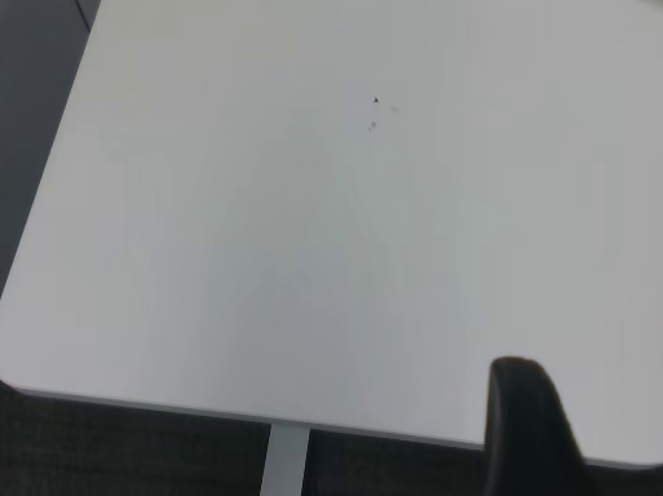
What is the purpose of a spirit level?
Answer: A spirit level shows whether a surface is horizontal or vertical.
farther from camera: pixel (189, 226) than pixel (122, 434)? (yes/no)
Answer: No.
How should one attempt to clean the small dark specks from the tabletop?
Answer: Wipe gently with a damp cloth.
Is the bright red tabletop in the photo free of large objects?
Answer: The tabletop is white, not red.
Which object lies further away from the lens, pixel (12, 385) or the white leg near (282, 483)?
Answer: The white leg near (282, 483).
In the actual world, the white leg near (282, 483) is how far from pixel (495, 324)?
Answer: About 28.0 inches.
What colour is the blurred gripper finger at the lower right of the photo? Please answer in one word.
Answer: Black
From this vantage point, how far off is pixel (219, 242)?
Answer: About 20.9 inches.
